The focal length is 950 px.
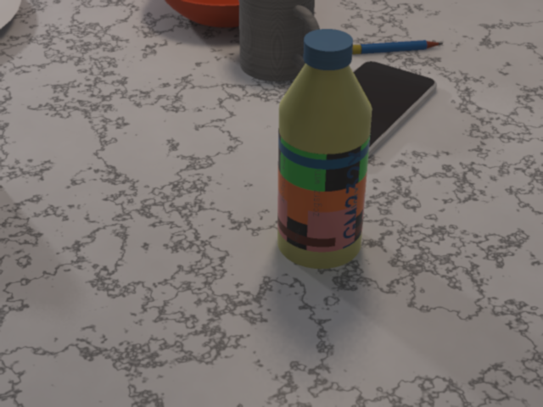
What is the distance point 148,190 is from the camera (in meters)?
0.724

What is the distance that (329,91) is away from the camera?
1.910 feet

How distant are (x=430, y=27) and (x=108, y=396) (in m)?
0.547

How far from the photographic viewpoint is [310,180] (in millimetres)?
609

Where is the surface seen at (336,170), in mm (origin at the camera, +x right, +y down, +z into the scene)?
(41, -21, 604)

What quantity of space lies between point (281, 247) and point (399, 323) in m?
0.103

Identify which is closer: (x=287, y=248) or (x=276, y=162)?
(x=287, y=248)

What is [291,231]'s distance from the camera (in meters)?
0.642

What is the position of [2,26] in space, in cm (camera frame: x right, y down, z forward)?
(-25.6, -16.8, 90.5)

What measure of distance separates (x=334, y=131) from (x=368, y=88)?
25.8 cm

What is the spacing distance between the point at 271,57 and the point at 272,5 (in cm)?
5.0

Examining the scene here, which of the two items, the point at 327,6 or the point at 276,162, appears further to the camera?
the point at 327,6

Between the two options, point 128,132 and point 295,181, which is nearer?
point 295,181

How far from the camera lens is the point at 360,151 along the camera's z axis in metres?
0.606

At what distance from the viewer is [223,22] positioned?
91.5 cm

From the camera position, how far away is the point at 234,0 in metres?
0.987

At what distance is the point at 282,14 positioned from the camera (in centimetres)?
82.0
